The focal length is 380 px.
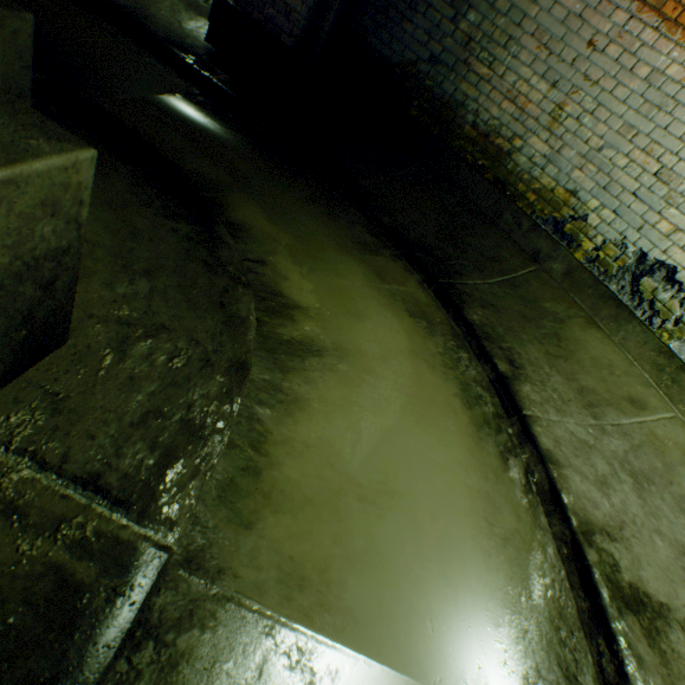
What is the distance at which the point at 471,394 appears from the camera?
234cm

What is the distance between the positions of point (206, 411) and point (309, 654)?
0.71 m

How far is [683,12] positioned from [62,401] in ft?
15.8

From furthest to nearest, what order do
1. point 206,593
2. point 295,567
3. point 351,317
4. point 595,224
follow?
1. point 595,224
2. point 351,317
3. point 295,567
4. point 206,593

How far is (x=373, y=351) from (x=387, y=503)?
844 mm

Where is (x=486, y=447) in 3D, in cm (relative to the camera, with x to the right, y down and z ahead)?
(78, 57, 205)

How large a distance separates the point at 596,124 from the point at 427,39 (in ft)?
6.10

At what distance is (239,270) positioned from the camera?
1.69 meters

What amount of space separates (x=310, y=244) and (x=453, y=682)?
2.24m

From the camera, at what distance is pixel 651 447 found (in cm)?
251

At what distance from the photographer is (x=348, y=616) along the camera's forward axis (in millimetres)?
1089

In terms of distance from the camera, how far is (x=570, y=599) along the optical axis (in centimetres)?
163

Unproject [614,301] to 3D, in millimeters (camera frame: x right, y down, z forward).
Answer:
(2375, -358, 3337)

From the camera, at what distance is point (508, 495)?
73.7 inches

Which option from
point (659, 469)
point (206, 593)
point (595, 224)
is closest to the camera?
point (206, 593)

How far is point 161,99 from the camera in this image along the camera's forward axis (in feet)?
9.03

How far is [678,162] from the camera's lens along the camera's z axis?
10.3 ft

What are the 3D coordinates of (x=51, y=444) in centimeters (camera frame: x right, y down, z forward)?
(-66, 23, 85)

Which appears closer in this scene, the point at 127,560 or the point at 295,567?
the point at 127,560

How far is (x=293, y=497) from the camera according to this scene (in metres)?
1.25

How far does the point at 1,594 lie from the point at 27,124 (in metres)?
0.82

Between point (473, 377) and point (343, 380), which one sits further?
point (473, 377)

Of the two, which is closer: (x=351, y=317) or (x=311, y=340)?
(x=311, y=340)
